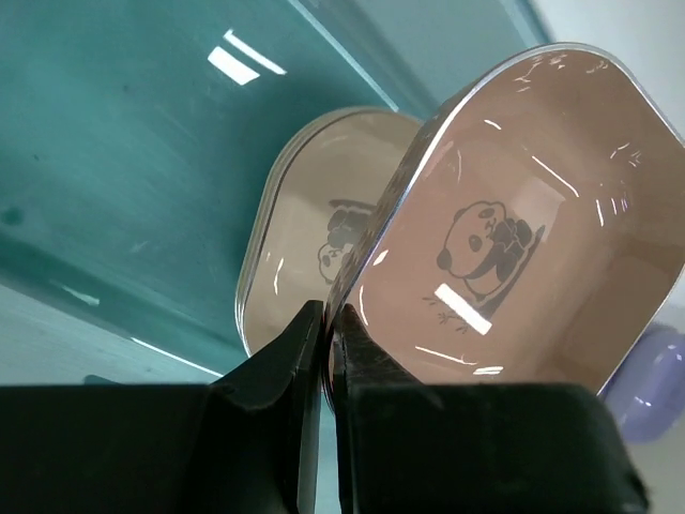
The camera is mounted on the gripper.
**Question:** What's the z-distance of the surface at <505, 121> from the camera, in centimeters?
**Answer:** 14.4 cm

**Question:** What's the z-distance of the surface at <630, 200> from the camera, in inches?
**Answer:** 6.7 in

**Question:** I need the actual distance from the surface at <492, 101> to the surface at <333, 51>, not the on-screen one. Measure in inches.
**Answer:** 4.2 in

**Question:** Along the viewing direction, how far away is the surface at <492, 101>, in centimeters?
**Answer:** 13.5 cm

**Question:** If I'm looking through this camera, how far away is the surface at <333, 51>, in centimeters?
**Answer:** 21.1 cm

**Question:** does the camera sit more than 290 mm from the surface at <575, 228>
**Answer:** No

